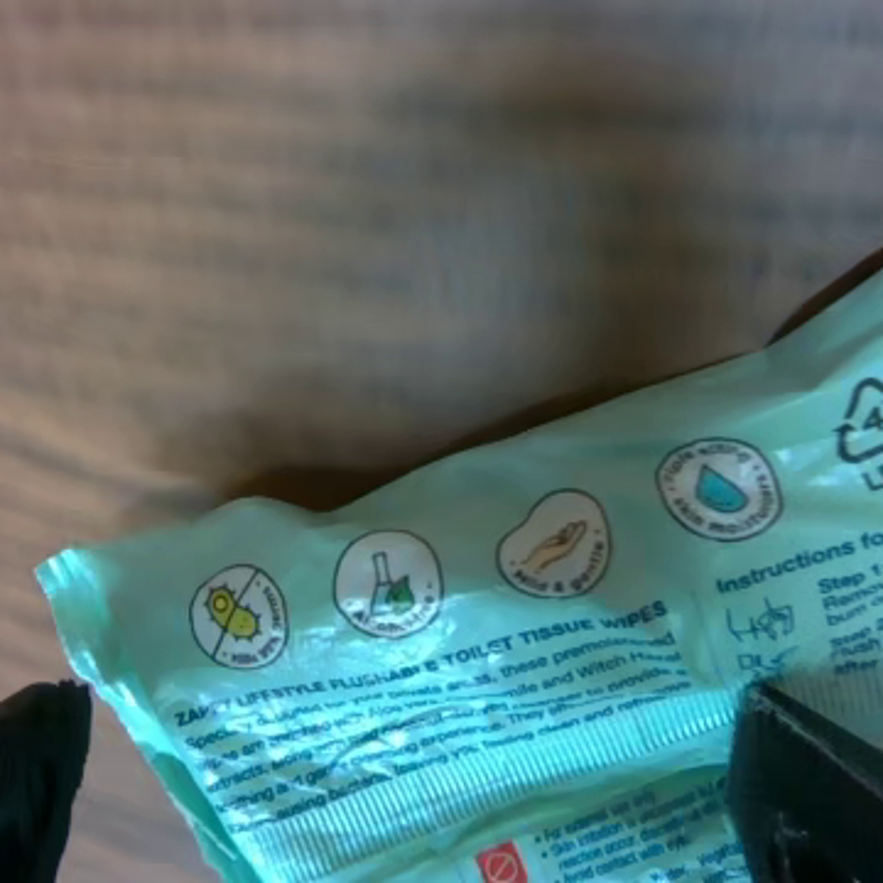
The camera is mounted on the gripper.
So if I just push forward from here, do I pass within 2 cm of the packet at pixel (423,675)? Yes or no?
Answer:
yes
